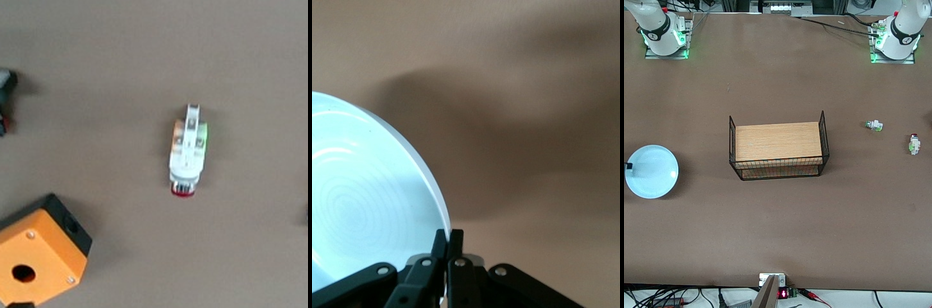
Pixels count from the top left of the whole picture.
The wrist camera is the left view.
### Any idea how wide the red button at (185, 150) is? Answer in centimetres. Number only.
3

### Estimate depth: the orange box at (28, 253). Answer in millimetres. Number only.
438

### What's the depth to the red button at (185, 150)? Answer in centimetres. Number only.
44

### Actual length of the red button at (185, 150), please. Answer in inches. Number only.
3

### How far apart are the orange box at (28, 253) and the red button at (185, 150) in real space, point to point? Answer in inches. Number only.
7

